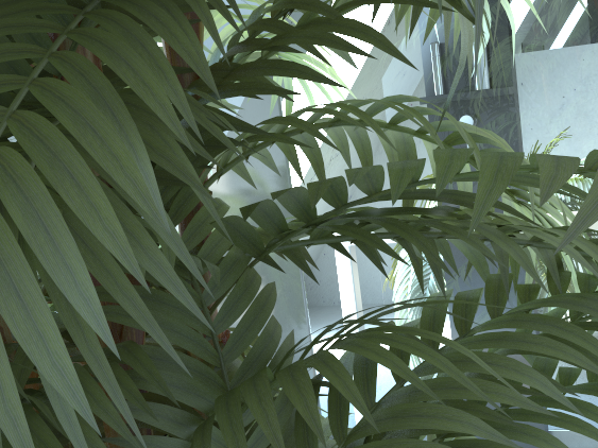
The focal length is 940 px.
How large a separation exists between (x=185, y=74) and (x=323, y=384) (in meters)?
0.22

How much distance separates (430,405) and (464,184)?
0.26m

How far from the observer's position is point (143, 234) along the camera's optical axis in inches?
15.8

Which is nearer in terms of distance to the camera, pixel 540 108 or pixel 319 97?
pixel 540 108

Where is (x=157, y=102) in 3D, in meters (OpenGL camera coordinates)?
(-0.06, 0.05, -0.39)

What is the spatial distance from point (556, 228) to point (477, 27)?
15.1 inches

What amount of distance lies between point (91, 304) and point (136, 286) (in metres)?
0.22

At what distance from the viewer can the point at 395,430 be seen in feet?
1.87

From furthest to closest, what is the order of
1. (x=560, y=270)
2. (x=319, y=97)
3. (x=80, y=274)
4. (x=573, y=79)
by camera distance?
1. (x=319, y=97)
2. (x=573, y=79)
3. (x=560, y=270)
4. (x=80, y=274)

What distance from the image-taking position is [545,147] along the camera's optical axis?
64.5 inches

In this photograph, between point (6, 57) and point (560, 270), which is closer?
point (6, 57)

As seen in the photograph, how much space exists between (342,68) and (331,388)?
124cm

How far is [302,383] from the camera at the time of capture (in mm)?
447

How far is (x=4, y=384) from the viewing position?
11.7 inches

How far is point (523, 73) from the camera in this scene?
64.3 inches

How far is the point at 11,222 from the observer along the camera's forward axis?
0.41 m

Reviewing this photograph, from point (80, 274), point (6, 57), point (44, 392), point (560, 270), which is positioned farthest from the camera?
point (560, 270)

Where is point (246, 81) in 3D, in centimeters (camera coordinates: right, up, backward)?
(-3, 9, -60)

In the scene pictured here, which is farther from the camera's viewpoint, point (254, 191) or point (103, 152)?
point (254, 191)

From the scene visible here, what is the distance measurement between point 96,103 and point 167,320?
0.60ft

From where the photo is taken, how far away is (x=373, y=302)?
182 centimetres

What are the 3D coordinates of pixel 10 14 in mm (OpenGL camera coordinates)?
(-130, 95, -437)

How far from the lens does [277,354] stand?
586 millimetres
